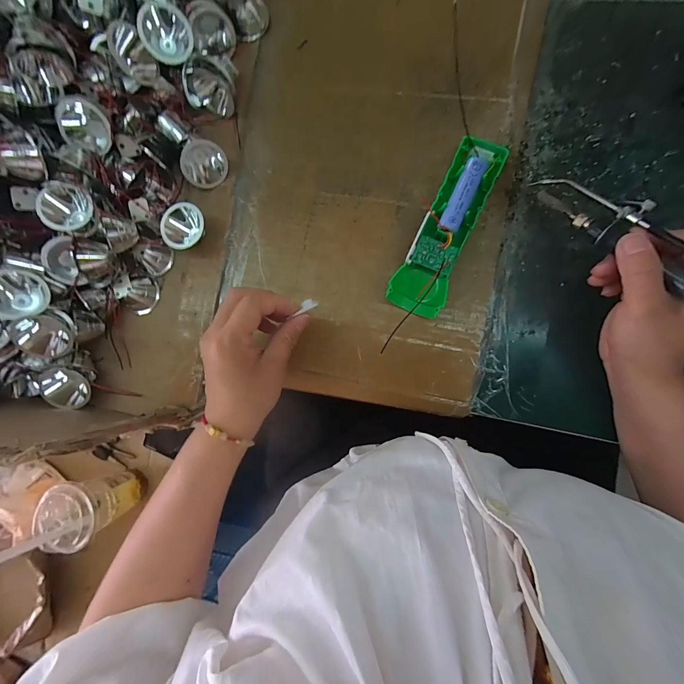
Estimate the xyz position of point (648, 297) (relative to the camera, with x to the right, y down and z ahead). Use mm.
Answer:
(211, -31, 226)

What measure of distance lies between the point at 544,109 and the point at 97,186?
413mm

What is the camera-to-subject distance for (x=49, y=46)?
0.873ft

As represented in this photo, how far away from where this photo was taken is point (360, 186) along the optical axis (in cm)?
32.1

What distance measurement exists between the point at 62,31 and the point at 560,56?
1.401ft

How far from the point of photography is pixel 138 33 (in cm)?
27.2

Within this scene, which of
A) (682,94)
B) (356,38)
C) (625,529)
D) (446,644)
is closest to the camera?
(446,644)

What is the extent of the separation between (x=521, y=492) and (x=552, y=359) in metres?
0.148

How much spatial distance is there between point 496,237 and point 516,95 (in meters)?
0.122

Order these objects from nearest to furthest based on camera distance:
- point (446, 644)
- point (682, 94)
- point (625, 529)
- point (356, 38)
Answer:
point (446, 644)
point (625, 529)
point (682, 94)
point (356, 38)

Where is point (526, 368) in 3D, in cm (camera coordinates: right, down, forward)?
(17.2, 2.4, 30.7)

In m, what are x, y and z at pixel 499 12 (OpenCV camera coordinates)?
(0.138, -0.287, 0.287)

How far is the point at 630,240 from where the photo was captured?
0.747ft

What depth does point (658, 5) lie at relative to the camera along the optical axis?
26.4 centimetres

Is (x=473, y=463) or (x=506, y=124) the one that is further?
(x=506, y=124)

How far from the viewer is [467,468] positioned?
22.3 cm

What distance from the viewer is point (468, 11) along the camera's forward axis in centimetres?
29.0

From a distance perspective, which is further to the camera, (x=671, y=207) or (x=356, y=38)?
(x=356, y=38)

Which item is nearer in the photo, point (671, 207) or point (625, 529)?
point (625, 529)

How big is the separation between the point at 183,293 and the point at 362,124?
0.244 metres

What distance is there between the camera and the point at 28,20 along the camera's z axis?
0.260 metres

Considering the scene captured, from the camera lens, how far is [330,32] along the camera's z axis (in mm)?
317

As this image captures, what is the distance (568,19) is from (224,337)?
394 millimetres
